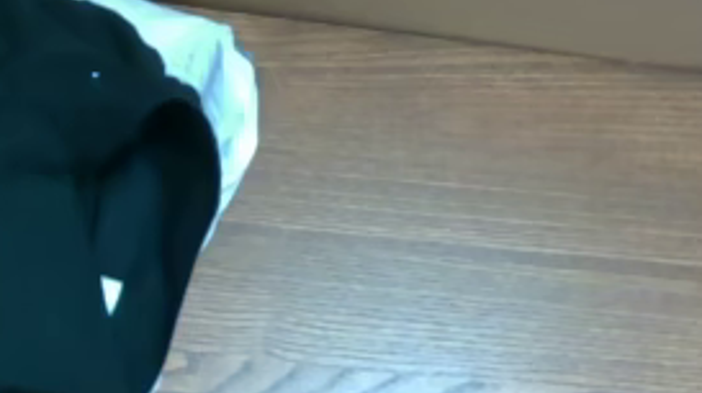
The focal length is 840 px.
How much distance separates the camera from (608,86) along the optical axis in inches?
25.46

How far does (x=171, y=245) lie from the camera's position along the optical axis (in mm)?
417

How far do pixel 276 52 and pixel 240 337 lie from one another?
0.211m

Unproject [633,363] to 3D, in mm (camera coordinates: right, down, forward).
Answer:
(184, 110, 558)

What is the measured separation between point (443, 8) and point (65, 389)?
14.62 inches

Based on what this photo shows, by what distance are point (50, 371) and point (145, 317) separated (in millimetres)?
55

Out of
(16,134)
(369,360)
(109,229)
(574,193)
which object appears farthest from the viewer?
(574,193)

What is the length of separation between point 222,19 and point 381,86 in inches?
4.91

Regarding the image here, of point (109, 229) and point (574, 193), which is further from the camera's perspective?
point (574, 193)

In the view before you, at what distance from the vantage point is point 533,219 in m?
0.588

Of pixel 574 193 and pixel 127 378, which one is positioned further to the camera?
pixel 574 193

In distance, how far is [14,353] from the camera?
1.167ft

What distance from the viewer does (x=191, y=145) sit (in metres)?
0.415

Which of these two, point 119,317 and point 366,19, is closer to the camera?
point 119,317

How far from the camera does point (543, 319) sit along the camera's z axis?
0.559 metres

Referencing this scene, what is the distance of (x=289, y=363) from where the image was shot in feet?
1.682

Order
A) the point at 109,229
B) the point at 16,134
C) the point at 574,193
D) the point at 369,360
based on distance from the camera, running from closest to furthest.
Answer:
the point at 16,134
the point at 109,229
the point at 369,360
the point at 574,193

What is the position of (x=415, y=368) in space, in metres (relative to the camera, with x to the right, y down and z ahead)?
(0.039, 0.109, 0.528)

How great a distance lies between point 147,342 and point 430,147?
0.268 metres

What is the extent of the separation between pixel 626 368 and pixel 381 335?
0.539ft

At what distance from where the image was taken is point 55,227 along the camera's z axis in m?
0.383

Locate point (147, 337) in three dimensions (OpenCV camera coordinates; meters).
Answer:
(-0.101, 0.070, 0.403)

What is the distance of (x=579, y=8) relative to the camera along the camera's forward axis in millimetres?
592
